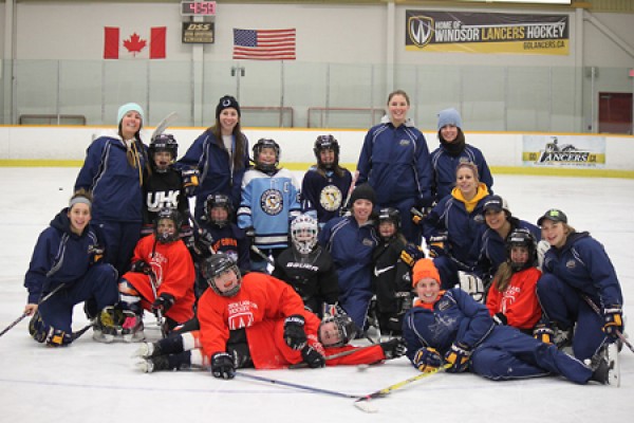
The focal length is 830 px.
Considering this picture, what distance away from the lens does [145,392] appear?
3510 millimetres

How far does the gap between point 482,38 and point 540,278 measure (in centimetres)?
1669

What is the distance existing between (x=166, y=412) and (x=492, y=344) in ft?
5.07

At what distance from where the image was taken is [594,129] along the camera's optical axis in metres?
18.1

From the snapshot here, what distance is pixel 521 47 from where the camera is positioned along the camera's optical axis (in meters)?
20.1

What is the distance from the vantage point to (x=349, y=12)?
2027 centimetres

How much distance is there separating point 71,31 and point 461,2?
9.47 meters

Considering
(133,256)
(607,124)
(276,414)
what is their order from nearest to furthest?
(276,414)
(133,256)
(607,124)

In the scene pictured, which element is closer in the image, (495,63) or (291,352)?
(291,352)

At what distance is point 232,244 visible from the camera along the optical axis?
5051 mm

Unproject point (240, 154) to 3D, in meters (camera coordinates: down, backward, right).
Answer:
(-0.36, -5.29, -0.49)

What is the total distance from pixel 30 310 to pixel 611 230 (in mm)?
6457

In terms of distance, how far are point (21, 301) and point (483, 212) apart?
9.84ft

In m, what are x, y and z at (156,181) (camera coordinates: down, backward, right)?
(-0.18, -5.03, -0.97)

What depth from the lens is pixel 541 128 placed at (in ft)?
61.7

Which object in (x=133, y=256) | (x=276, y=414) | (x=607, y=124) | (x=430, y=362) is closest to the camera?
(x=276, y=414)

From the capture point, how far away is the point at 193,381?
12.2 ft

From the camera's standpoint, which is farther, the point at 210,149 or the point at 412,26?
the point at 412,26

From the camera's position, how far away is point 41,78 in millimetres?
17922

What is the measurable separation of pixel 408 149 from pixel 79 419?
3.04m

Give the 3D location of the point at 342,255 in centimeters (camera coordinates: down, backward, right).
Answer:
(26, -493, 15)

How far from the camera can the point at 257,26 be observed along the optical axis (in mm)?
19938

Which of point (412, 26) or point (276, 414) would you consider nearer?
point (276, 414)
